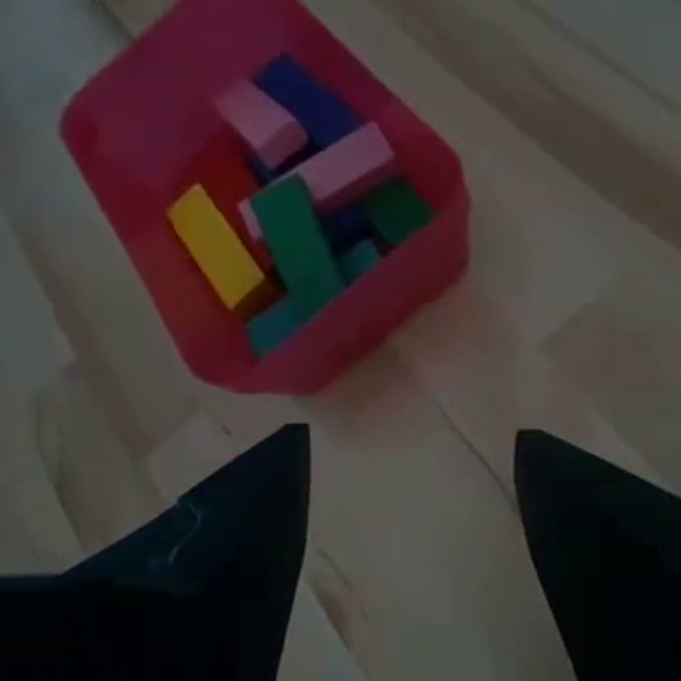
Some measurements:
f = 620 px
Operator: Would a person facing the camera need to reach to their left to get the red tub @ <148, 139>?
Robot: No
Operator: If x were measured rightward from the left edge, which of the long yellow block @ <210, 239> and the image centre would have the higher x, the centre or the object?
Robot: The centre
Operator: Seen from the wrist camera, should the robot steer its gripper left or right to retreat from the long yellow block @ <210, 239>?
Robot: Right
